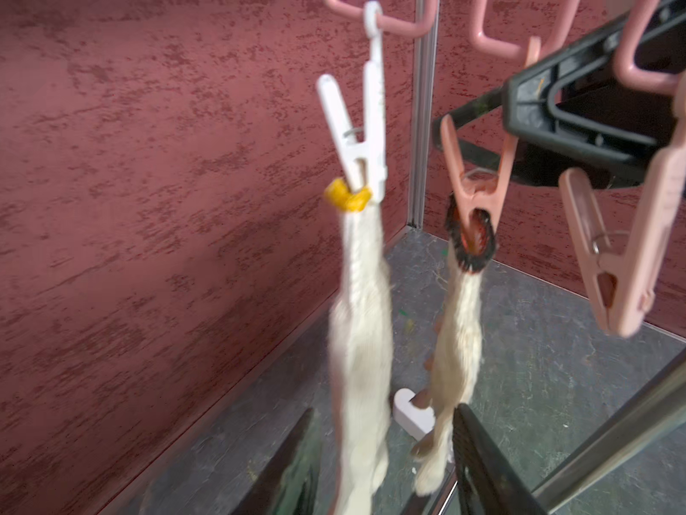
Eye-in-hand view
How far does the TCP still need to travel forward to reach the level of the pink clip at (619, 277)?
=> 2.8cm.
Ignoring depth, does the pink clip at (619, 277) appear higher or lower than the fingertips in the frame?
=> Higher.
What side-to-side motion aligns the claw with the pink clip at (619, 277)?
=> 8.5cm to the right.
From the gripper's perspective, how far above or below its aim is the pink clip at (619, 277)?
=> 3.4cm up.
